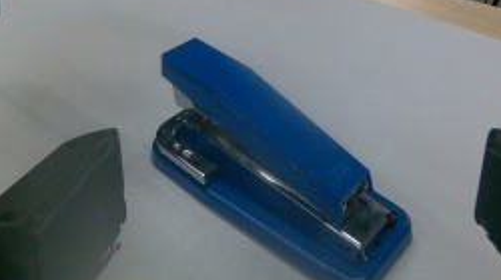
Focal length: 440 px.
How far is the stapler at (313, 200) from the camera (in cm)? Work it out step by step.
Real size ≈ 12.8 cm
Endpoints: (177, 99), (394, 261)
Apparent size = √((394 − 177)² + (261 − 99)²) = 271 px
Depth = focal length × real size / apparent size = 440 × 12.8 / 271 = 20.8 cm
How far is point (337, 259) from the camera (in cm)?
17.5
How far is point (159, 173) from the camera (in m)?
0.229
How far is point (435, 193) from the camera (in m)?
0.213
